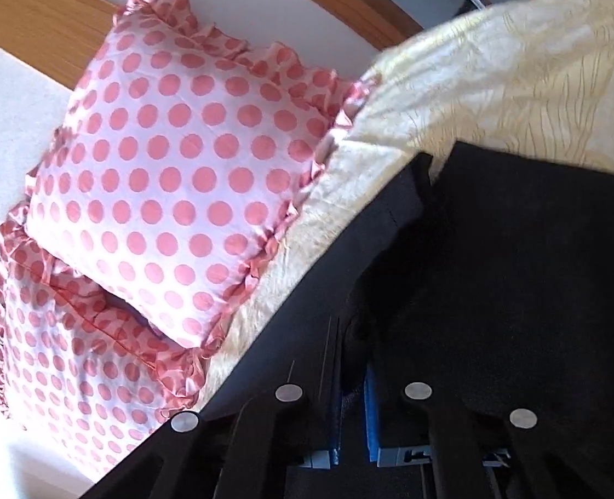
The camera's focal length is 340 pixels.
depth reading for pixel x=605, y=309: 7.9 centimeters
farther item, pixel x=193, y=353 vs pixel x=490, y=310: Pixel x=193, y=353
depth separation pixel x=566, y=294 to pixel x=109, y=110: 25.8 centimeters
